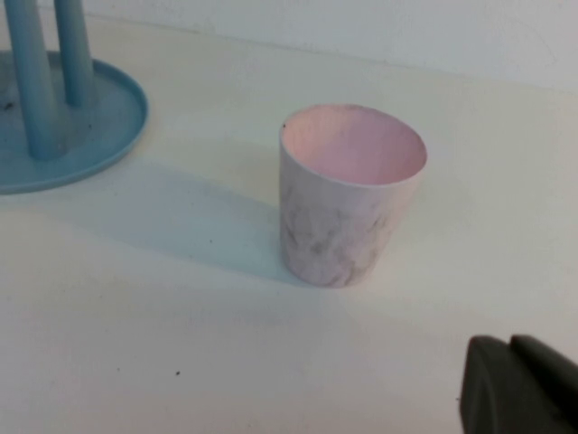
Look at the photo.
Estimate the pink cup's real width, not how big it looks in the image. (in centimeters) Round it.
7cm
How long is the pink cup please, in centimeters? Round it.
10cm
If I'm looking through this camera, how far away is the pink cup, in centimeters? Round it.
25cm
